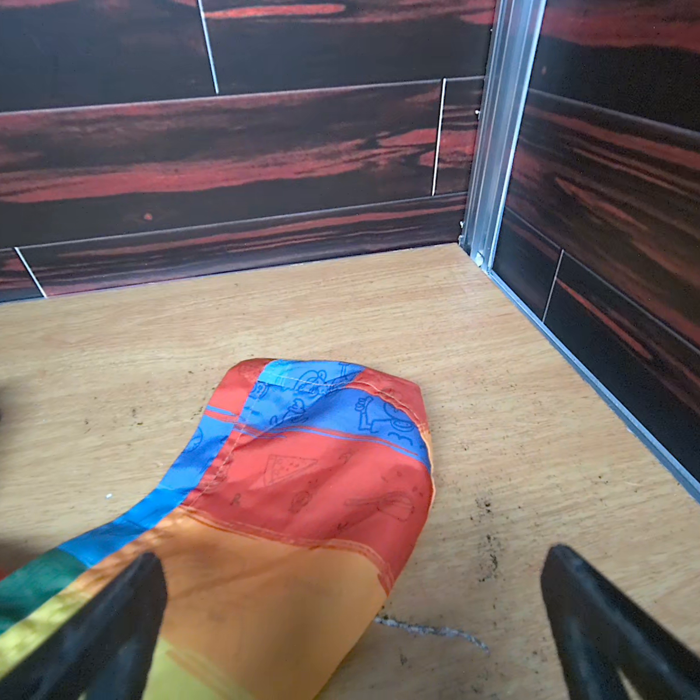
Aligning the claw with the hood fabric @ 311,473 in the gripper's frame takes 2 cm left and 6 cm down.
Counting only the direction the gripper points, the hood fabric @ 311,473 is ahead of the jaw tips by 10 cm.
